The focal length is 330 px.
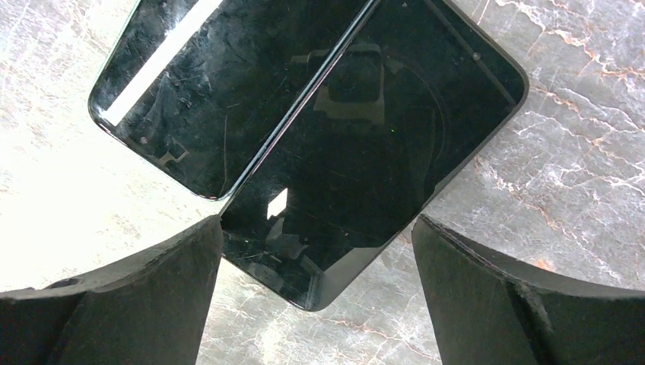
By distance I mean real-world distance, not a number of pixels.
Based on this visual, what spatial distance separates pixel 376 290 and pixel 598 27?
5.89 inches

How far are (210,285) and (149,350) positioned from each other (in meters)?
0.045

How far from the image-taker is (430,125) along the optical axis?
0.450ft

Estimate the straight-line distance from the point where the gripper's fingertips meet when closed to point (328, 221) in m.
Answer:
0.007

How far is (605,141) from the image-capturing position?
0.144 metres

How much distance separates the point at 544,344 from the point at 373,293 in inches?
4.48

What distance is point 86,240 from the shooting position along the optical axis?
0.168 meters

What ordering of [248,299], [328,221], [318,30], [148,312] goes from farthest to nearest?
[248,299] > [328,221] > [318,30] > [148,312]

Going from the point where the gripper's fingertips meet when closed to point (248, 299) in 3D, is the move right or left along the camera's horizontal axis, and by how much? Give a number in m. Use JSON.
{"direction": "left", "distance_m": 0.037}

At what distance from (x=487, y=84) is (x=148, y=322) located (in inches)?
5.62

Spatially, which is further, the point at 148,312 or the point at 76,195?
the point at 76,195

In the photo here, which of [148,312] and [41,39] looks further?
[41,39]

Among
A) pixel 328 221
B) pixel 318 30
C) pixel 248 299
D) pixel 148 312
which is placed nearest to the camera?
pixel 148 312

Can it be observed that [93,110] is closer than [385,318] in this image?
Yes

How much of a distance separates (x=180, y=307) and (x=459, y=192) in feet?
0.411

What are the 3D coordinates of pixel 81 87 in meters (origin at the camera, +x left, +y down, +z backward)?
(0.106, -0.043, -0.144)

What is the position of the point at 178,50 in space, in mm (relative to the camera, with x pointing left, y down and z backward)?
(56, -52, -129)

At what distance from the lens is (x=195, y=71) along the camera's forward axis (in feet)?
0.430

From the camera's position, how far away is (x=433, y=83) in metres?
0.132

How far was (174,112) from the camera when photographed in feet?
0.447

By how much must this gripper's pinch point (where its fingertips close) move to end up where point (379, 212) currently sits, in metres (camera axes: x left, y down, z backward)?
(-0.028, -0.003, -0.002)

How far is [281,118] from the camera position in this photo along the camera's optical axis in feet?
0.451

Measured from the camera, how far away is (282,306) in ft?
0.580

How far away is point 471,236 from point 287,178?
0.309ft

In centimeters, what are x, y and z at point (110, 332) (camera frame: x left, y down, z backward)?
(4.5, 3.2, -6.9)

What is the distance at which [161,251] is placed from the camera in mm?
99

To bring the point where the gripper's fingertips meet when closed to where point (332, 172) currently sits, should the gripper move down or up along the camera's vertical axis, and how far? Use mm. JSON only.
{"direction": "up", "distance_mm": 22}
